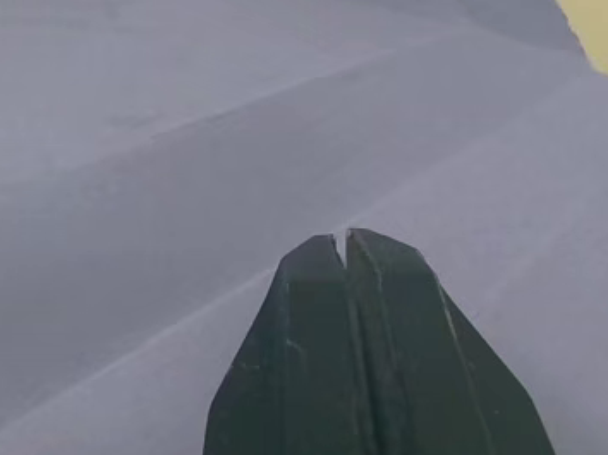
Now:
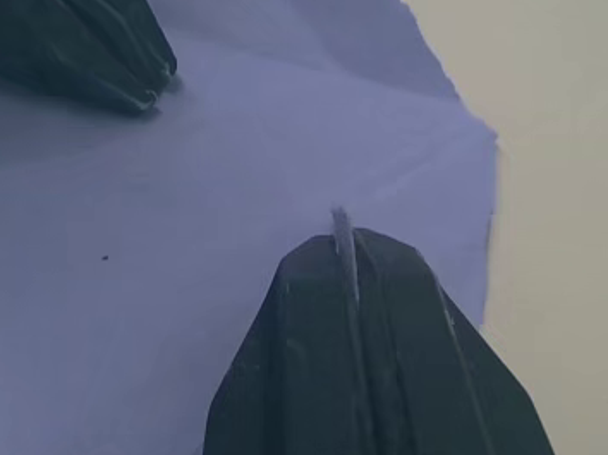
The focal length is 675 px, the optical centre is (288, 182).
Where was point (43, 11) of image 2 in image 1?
moved
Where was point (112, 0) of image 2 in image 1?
moved
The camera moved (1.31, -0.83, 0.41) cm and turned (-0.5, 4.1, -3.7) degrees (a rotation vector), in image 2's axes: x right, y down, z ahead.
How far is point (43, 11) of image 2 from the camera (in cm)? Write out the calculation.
Match in image 1: it moved, so can't triangulate
Depth ≈ 9.8 cm
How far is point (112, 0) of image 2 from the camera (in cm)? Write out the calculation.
Match in image 1: it moved, so can't triangulate
Depth ≈ 10.3 cm
